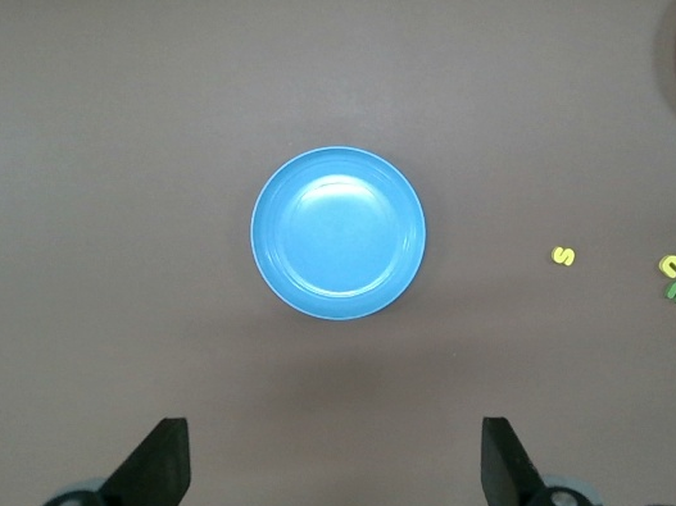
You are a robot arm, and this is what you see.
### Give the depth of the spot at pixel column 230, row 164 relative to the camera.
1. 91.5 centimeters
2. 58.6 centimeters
2

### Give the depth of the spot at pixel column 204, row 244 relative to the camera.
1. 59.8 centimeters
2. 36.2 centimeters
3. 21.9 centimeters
1

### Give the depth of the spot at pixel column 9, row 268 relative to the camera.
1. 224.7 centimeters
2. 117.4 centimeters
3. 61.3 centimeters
3

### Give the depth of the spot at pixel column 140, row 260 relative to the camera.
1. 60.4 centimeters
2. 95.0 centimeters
1

